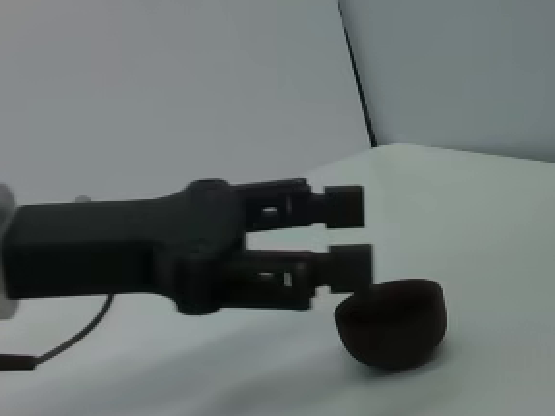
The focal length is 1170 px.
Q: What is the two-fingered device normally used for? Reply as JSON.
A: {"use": "gripping and picking up objects"}
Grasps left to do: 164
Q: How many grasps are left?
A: 164 grasps
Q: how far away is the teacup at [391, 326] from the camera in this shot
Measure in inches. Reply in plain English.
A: Somewhere near 20.0 in.
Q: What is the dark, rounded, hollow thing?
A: A small bowl or cup
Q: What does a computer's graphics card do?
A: It processes and renders images for display on a screen.
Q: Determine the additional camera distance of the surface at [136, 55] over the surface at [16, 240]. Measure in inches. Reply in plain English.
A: I'd say 15.9 in.
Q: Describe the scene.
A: A black robotic gripper reaches in from the left over a pale surface. A dark, rounded vessel sits near its fingertips, and plain pale walls or panels stand behind. A thin dark cable is visible at the lower left.
